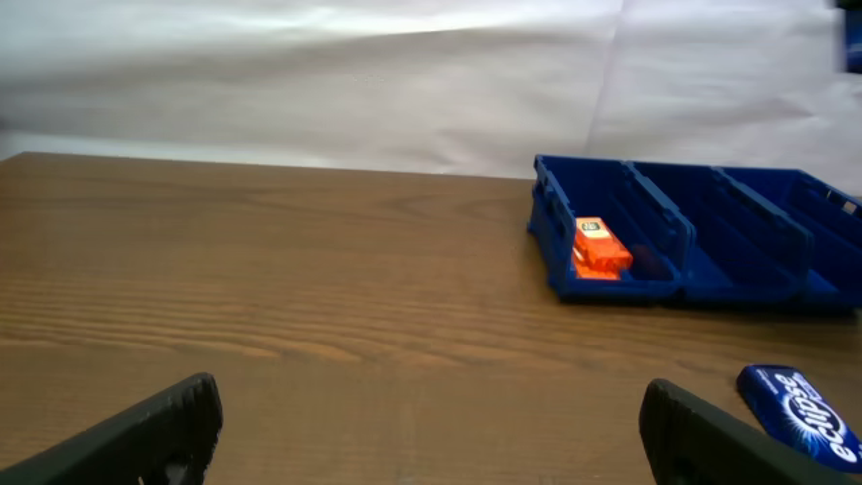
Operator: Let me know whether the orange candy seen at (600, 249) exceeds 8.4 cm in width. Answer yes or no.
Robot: no
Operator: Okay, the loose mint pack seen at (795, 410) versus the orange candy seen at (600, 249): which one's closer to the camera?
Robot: The loose mint pack, I think.
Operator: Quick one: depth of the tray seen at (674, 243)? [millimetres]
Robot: The camera is 365 mm from the tray seen at (674, 243).
